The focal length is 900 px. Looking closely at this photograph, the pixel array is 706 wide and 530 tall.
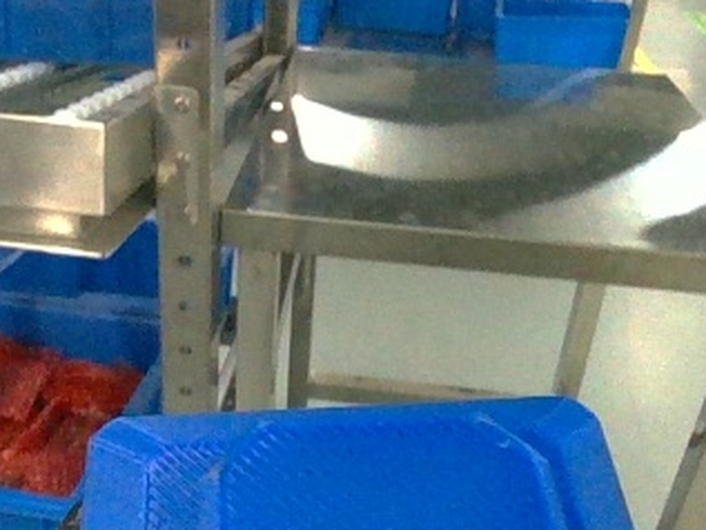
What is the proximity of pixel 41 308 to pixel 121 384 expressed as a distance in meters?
0.185

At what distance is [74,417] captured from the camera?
116.6 cm

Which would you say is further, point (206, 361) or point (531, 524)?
point (206, 361)

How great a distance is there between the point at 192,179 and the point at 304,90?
458 mm

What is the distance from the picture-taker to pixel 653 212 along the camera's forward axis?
35.57 inches

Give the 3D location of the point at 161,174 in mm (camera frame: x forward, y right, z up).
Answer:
(769, -165, 77)

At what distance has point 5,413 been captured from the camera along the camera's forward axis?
1.129 m

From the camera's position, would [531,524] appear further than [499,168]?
No

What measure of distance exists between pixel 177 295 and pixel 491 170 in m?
0.363

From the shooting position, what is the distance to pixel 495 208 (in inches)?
34.96

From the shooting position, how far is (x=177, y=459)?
7.2cm

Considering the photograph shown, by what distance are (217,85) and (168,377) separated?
0.295 metres

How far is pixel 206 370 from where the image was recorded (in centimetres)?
86.9

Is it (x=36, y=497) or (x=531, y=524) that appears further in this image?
(x=36, y=497)

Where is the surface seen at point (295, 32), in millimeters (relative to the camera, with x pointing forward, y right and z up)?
(1365, -89, 346)

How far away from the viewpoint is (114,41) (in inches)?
42.50

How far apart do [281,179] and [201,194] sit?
5.80 inches

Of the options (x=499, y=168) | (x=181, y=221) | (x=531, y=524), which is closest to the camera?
(x=531, y=524)

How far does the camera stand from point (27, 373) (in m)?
1.203

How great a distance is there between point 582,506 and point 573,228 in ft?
2.639

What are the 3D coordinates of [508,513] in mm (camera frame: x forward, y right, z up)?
(71, 12, -20)

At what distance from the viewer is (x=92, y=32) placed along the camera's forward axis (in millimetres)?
1078

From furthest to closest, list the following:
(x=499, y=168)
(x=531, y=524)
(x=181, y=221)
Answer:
(x=499, y=168), (x=181, y=221), (x=531, y=524)
